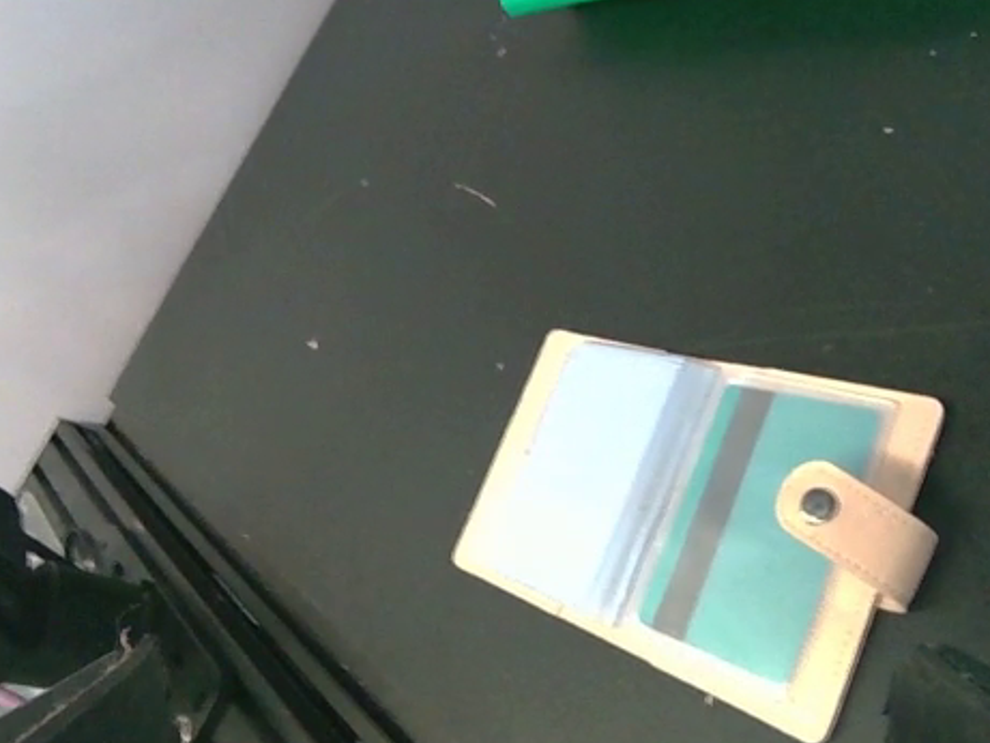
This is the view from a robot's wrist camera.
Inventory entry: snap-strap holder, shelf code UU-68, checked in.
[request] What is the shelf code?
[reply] The shelf code is UU-68.
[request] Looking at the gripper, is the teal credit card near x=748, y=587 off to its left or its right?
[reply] right
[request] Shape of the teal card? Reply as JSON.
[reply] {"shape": "rectangle"}
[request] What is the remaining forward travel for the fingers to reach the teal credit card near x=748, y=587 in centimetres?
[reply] 13.3
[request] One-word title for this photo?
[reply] Cardholder
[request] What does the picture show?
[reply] An open tan card holder with clear sleeves and a snap strap lies on a dark surface, with a teal card inside.
